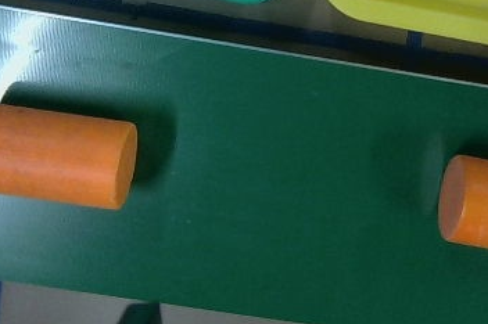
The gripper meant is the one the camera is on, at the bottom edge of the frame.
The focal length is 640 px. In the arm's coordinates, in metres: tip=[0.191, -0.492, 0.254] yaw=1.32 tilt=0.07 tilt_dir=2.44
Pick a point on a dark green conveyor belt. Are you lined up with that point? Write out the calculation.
Dark green conveyor belt: pixel (286, 189)
Spot straight below the gripper: (319, 168)
Gap right in the image ≈ -0.019 m
Gap up in the image ≈ -0.011 m
Image right, in the arm's axes = (cos(yaw), sin(yaw)) = (cos(1.32), sin(1.32)) = (0.248, 0.969)
Image up, in the arm's axes = (-sin(yaw), cos(yaw)) = (-0.969, 0.248)
Move = gap right × image right + gap up × image up = -0.019 × (0.248, 0.969) + (-0.011) × (-0.969, 0.248) = (0.006, -0.021) m
New position = tip + move = (0.191, -0.492) + (0.006, -0.021) = (0.197, -0.513) m
Distance to move = √(0.006² + (-0.021)²) = 0.022 m
Lined up (within 0.02 m)? 0.022 ≥ 0.02, so no
